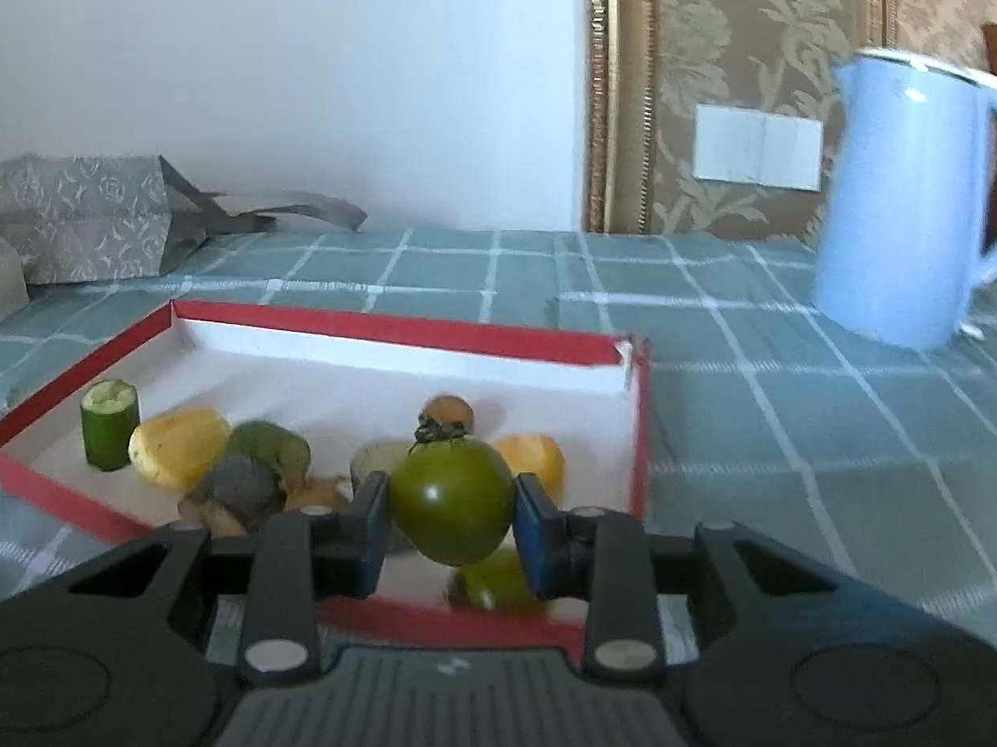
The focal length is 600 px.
[request] Compared with the light blue kettle, is the green tomato at (x=451, y=500) further right or left in the photo? Return JSON.
[reply] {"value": "left"}
[request] To get the green tomato at (x=451, y=500) onto the light blue kettle, is the required image direction down or up? Return JSON.
[reply] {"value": "up"}
[request] With respect to the camera, is the green tomato at (x=451, y=500) moved farther or closer when it's brought to the light blue kettle? Return JSON.
[reply] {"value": "farther"}
[request] Is the green tomato at (x=451, y=500) too wide for the jaws at an opening of 10 millimetres? Return JSON.
[reply] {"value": true}
